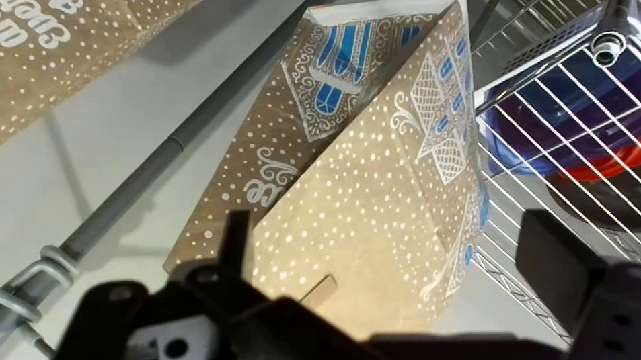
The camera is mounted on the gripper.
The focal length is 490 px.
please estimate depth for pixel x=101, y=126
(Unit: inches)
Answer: 30.0 in, roughly.
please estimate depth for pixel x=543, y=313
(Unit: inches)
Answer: 35.9 in, roughly.
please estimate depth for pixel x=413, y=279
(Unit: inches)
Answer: 18.5 in, roughly.
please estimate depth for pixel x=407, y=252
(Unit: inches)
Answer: 17.9 in, roughly.
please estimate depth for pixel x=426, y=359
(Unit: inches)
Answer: 3.6 in, roughly.
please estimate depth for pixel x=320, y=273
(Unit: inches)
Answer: 15.1 in, roughly.
